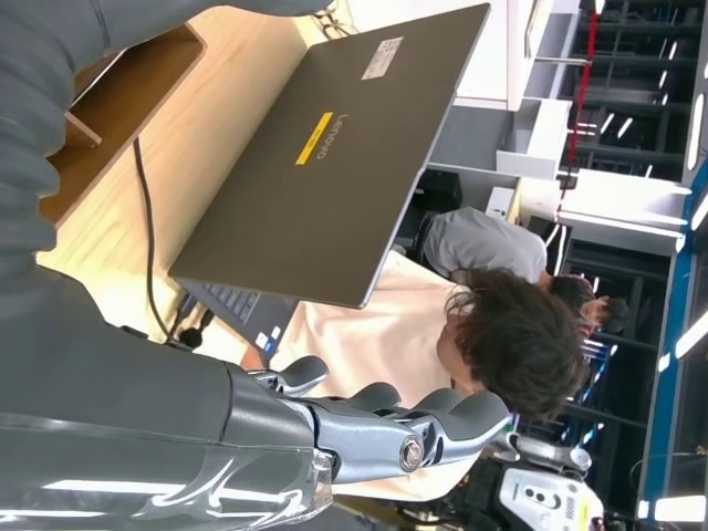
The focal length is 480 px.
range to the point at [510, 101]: 28.7 in
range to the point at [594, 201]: 237.0 in
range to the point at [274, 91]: 23.3 in
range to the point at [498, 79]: 27.7 in
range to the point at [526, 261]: 86.4 in
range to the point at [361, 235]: 15.1 in
